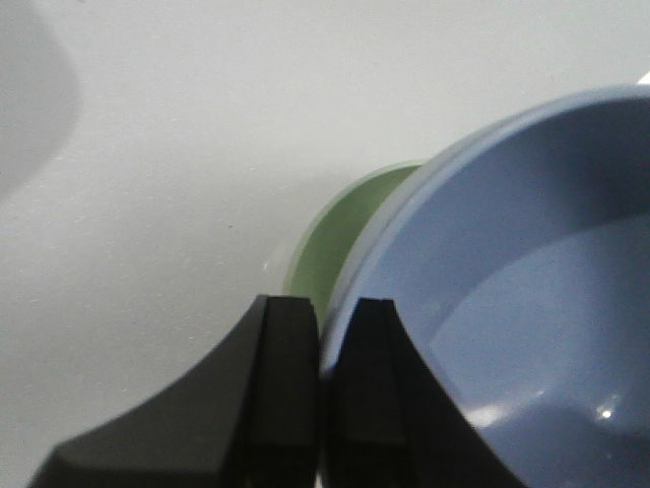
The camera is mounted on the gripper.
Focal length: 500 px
How far into the scene is pixel (x=610, y=302), counting from the camera?
(1) 15.8 cm (2) 8.3 cm (3) 30.1 cm
1
Which one is closer to the lens, pixel (x=226, y=104) or pixel (x=584, y=340), in this image?
(1) pixel (x=226, y=104) (2) pixel (x=584, y=340)
2
Report the depth value at pixel (x=538, y=331).
(1) 10.5 cm (2) 15.8 cm
2
